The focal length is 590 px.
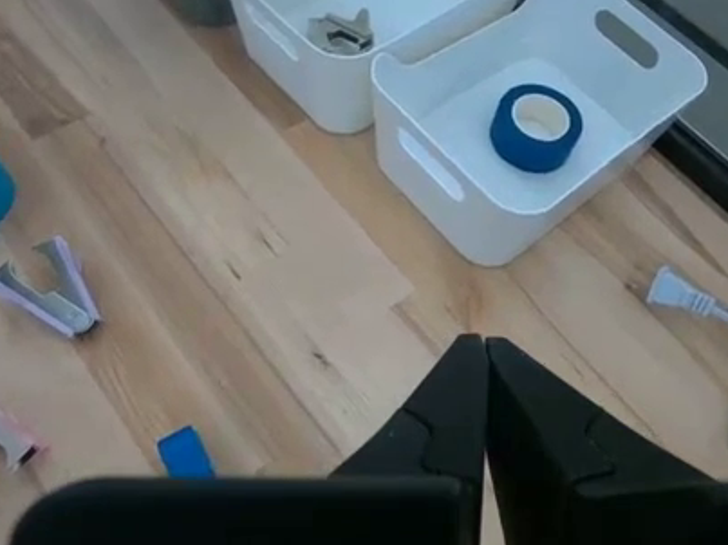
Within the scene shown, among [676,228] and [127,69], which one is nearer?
[676,228]

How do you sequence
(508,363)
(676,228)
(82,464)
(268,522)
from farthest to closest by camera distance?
1. (676,228)
2. (82,464)
3. (508,363)
4. (268,522)

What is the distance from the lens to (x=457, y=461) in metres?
0.061

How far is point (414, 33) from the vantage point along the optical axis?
35.9cm

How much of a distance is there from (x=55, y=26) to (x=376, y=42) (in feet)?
0.765

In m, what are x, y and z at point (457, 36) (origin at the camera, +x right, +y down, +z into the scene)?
(0.065, -0.161, 0.394)

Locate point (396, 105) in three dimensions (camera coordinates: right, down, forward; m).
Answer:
(0.019, -0.094, 0.329)

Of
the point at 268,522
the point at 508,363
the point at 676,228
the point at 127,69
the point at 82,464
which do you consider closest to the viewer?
the point at 268,522

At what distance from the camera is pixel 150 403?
33.1cm

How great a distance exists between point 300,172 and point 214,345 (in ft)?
0.426

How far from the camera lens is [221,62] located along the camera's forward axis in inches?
17.41

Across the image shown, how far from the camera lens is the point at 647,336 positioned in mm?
360

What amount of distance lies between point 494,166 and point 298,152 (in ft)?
0.448

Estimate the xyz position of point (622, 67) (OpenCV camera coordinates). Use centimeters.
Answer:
(18.9, -15.0, 40.7)

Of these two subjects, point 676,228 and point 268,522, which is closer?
point 268,522

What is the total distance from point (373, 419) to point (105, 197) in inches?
8.55

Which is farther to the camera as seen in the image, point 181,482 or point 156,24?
point 156,24

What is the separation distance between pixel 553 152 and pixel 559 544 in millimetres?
365

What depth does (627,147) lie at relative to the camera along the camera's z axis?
32.8 centimetres

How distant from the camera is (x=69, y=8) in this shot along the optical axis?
45.7 cm

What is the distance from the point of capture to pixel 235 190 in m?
0.394

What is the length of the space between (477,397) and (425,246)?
30.8 cm

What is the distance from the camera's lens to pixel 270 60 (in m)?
0.412
